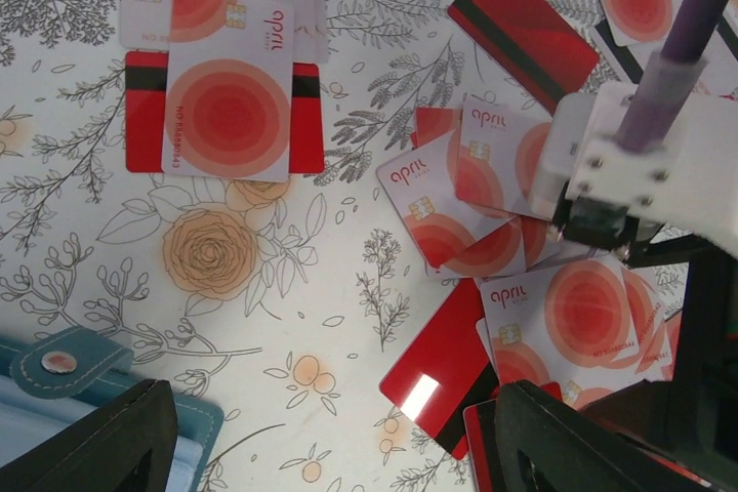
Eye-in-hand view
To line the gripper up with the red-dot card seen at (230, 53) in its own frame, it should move 1.9 inches left and 2.6 inches up.
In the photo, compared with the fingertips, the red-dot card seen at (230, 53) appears higher.
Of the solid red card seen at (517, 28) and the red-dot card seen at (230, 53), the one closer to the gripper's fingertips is the red-dot card.
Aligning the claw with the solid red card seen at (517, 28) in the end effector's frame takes 3.9 inches right and 3.0 inches up.
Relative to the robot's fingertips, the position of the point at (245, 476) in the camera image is lower.
